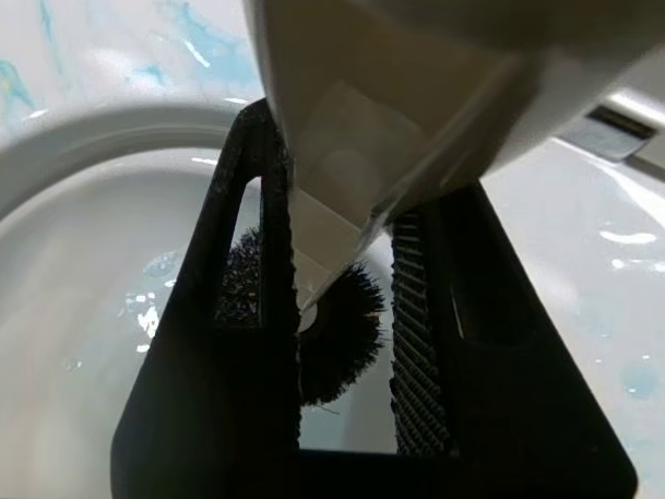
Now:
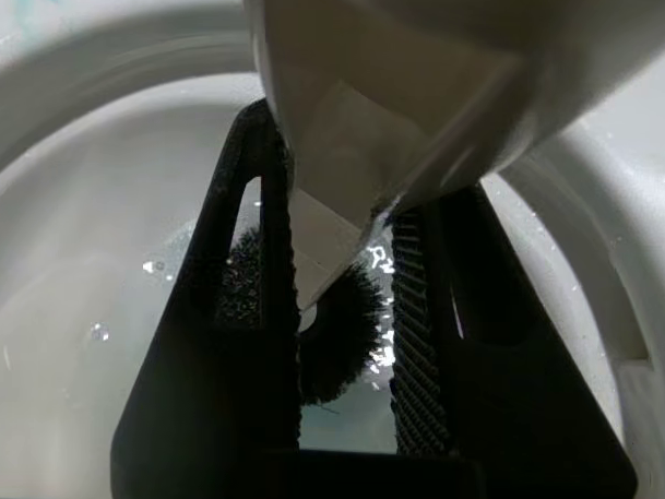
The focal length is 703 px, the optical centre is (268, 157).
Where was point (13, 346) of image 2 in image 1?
[7, 362]
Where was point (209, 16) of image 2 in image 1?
[147, 113]
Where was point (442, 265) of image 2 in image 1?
on the gripper
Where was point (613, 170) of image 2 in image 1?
hidden
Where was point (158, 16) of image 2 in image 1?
[109, 115]
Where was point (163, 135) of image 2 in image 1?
[124, 195]
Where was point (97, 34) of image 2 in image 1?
[64, 128]
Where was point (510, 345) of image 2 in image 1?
on the gripper
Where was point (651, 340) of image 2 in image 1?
hidden
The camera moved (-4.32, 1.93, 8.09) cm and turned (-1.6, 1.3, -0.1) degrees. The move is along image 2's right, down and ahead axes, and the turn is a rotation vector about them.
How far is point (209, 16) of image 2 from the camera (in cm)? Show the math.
Same point in image 1: (147, 113)
Lens distortion: small
With the camera's turn undone = (147, 113) rotated by (1.6, -1.3, 0.1) degrees = (130, 93)
Shift in x = 130 − 209 = -79 px
Pixels from centre = 130 − 268 = -138 px
Depth = (focal length × move right − pixels from centre × move ahead) / shift = (703 × (-4.32) − (-138) × 8.09) / (-79) = (-3036.96 − (-1116.42)) / (-79) = -1920.54 / (-79) = 24.3 cm
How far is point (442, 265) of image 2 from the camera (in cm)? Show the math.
Same point in image 1: it moves with the camera, so can't triangulate
Depth by eye ≈ 8.7 cm
